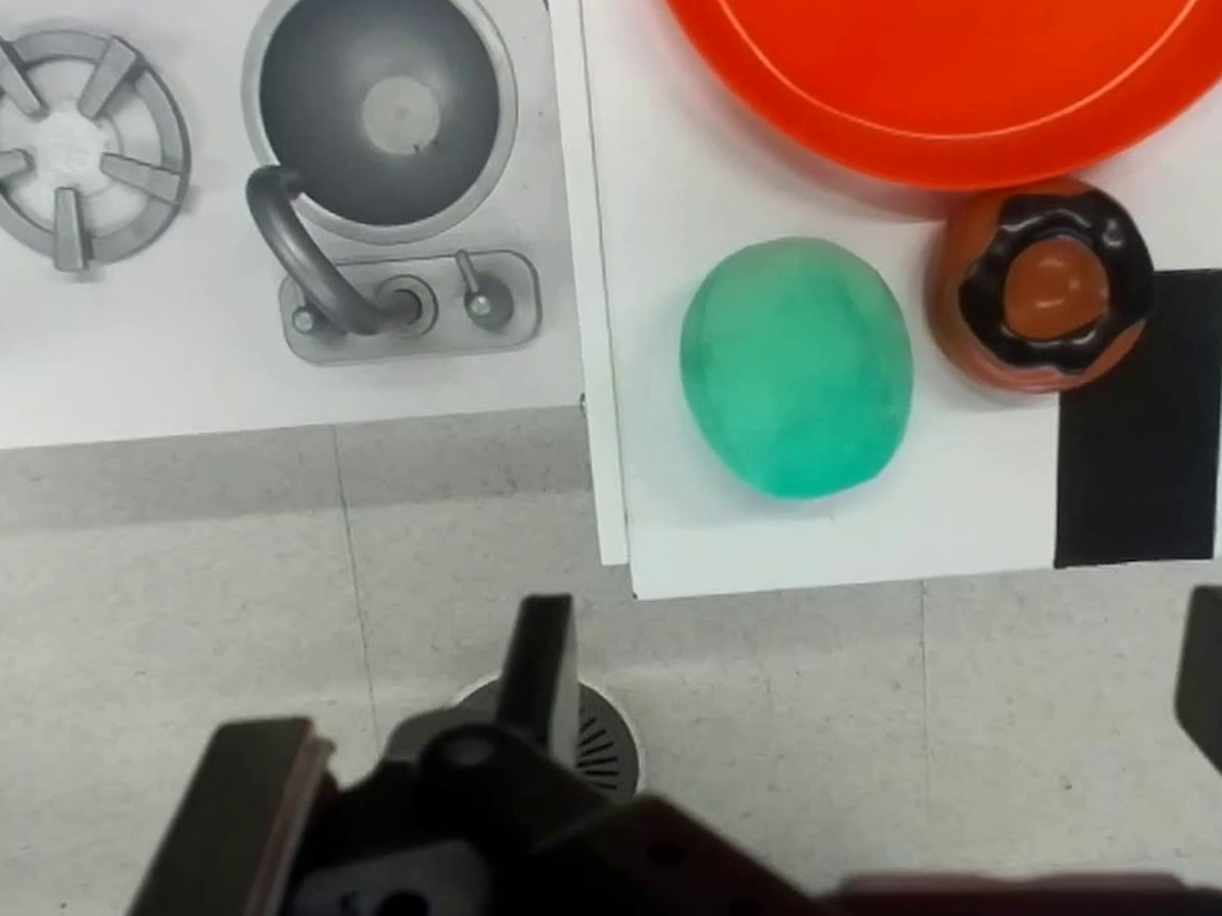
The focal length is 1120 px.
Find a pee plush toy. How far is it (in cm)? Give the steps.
Location: (796, 366)
Edges: (796, 237), (796, 499)
Span in the image = 499 − 237 = 262 px
True span ≈ 6.7 cm
Distance from the camera = focal length × true span / span in the image = 1120 × 6.7 / 262 = 28.6 cm
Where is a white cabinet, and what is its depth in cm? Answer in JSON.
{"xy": [988, 497], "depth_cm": 34.3}
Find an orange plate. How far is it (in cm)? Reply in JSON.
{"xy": [988, 54], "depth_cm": 30.9}
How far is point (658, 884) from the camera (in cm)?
8.7
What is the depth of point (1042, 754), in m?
1.247
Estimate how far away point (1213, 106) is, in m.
0.318
